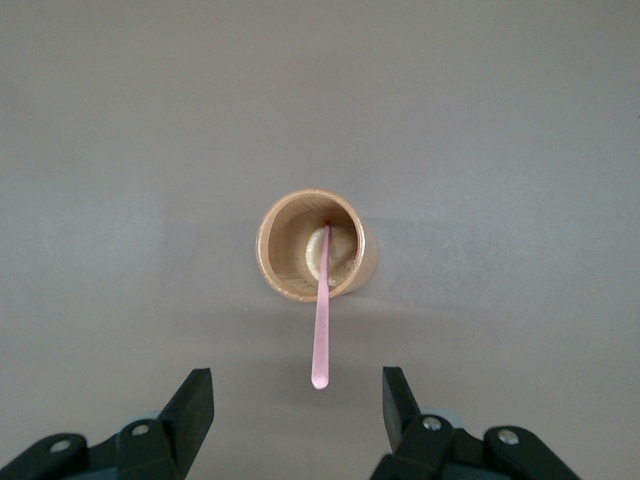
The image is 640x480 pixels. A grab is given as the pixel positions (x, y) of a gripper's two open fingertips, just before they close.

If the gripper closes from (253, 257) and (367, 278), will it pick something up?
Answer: Yes

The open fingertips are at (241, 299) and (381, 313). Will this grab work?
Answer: No

